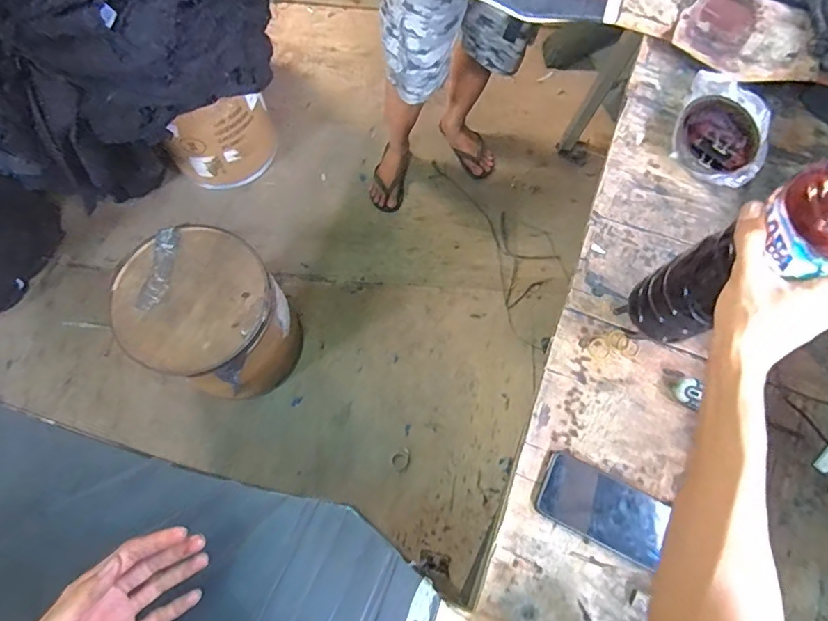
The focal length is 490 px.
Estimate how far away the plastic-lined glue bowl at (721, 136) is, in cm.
75.2
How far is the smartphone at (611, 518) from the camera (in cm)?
60.2
